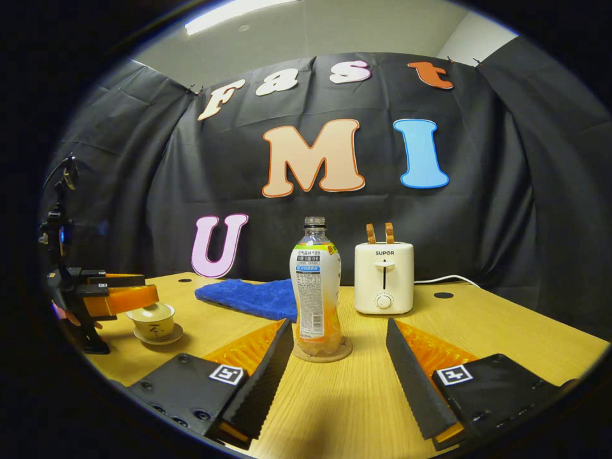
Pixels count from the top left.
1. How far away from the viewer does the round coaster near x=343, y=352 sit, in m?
0.244 m
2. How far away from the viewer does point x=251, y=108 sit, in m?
0.933 m
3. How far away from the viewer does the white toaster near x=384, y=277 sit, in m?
0.374 m
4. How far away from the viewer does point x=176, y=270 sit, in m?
1.048 m
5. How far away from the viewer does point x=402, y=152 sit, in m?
0.674 m
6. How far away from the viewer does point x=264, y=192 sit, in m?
0.835 m
